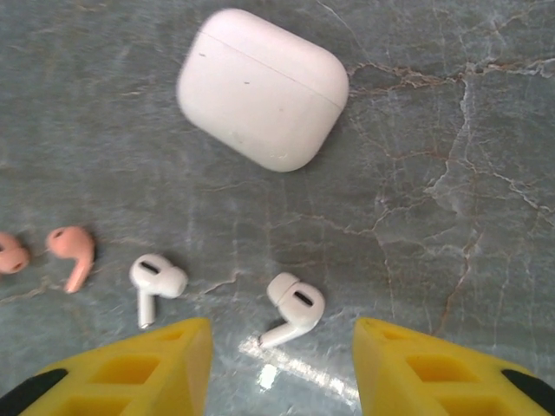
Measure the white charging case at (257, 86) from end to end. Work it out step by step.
Physical size ≈ 5.8 cm
Endpoints: (191, 47), (330, 129)
Apparent size = √((330 - 191)² + (129 - 47)²) = 161 px
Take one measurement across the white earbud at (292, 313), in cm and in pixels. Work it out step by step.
Physical size ≈ 2.4 cm
Endpoints: (288, 340), (299, 279)
Apparent size = √((299 - 288)² + (340 - 279)²) = 62 px
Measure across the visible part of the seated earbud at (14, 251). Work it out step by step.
Physical size ≈ 1.7 cm
Endpoints: (14, 237), (14, 272)
Apparent size = 272 - 237 = 35 px
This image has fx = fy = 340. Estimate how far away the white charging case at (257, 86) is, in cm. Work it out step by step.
Depth = focal length × physical size / apparent size = 340 × 5.8 / 161 = 12.2 cm
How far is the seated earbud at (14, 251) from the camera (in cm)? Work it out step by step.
Depth = focal length × physical size / apparent size = 340 × 1.7 / 35 = 16.5 cm
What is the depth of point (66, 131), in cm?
16.2
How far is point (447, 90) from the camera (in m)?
0.12
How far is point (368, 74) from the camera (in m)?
0.12
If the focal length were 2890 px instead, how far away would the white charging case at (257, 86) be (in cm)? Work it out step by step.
Depth = focal length × physical size / apparent size = 2890 × 5.8 / 161 = 104.1 cm
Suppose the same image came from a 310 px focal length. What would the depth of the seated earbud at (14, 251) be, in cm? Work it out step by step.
Depth = focal length × physical size / apparent size = 310 × 1.7 / 35 = 15.1 cm
